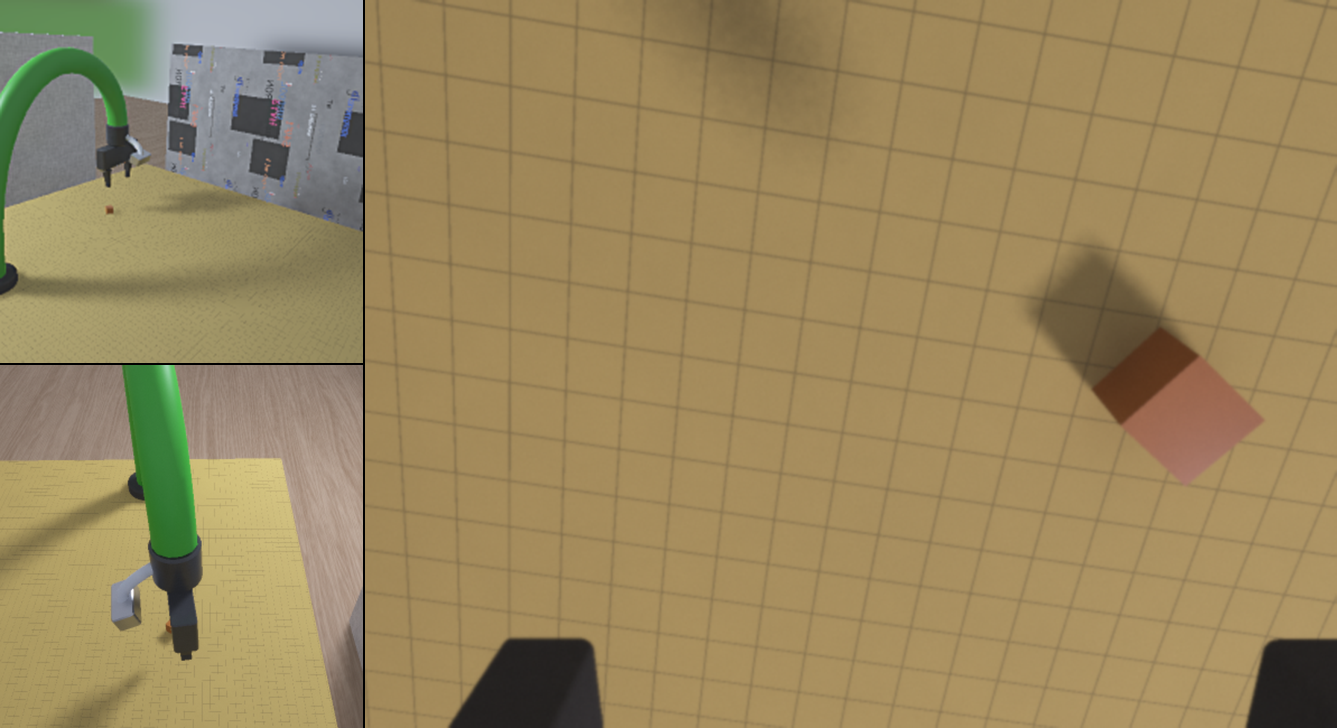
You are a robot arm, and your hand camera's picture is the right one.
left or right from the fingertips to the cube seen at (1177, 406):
right
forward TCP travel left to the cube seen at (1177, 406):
5 cm
